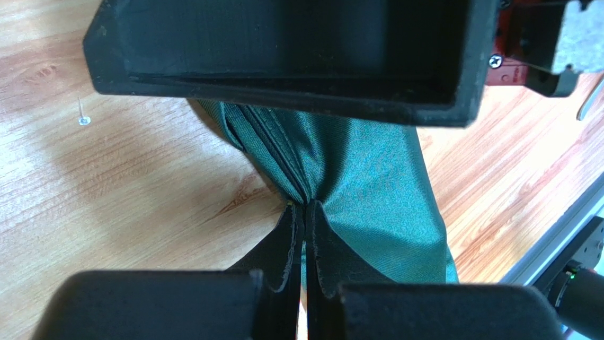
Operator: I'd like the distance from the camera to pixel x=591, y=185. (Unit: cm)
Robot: 36.4 cm, roughly.
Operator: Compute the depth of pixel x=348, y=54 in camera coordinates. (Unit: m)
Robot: Estimated at 0.062 m.
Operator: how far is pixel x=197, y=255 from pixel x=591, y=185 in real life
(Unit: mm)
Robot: 421 mm or so.
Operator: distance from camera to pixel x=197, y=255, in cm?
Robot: The camera is 13.6 cm from pixel x=197, y=255.
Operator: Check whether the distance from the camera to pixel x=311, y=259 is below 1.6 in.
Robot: no
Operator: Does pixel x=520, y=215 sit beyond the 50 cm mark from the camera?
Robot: no
